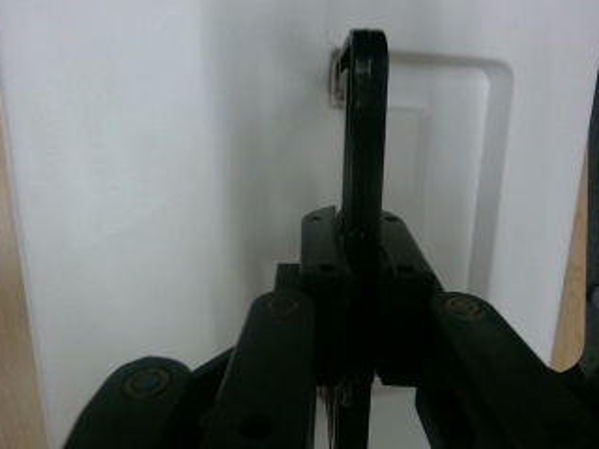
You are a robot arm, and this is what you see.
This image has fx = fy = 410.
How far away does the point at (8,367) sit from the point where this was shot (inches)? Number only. 10.6
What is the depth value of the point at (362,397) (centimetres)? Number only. 8.4
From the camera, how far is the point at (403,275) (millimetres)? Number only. 77
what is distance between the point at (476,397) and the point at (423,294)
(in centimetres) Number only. 2.5
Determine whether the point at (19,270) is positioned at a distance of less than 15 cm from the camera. nope
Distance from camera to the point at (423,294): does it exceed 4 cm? yep
